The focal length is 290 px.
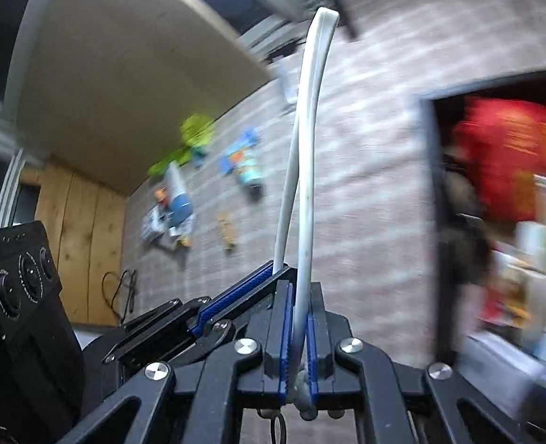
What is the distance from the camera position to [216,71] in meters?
0.41

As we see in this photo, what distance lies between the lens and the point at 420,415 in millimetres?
54

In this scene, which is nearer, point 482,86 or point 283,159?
point 482,86

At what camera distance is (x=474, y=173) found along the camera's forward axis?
0.19 meters

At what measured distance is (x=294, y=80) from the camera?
1.293 ft

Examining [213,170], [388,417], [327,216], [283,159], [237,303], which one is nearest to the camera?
[388,417]

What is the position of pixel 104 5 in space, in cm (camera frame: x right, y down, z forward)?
(-25.7, -30.7, 28.1)

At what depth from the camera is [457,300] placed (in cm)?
16.9

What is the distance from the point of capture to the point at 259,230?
0.37 m

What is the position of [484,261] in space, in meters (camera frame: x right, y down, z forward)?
(0.150, 0.030, 0.166)

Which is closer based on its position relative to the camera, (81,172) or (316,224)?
(316,224)

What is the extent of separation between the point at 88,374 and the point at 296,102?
15.10 inches

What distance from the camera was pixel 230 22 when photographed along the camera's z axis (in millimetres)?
459

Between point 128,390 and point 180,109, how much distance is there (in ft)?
1.63

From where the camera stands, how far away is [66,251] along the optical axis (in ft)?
1.91

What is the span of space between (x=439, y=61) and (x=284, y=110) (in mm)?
222

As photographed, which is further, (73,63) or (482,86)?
(73,63)

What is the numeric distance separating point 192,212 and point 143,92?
9.07 inches

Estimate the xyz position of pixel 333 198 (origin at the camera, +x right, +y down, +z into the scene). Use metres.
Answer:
(0.065, -0.025, 0.308)

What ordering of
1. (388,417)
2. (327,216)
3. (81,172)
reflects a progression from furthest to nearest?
(81,172) > (327,216) > (388,417)

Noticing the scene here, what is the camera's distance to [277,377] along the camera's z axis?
6.9cm

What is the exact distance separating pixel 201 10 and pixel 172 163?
299 millimetres

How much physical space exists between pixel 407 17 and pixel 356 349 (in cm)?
40.2
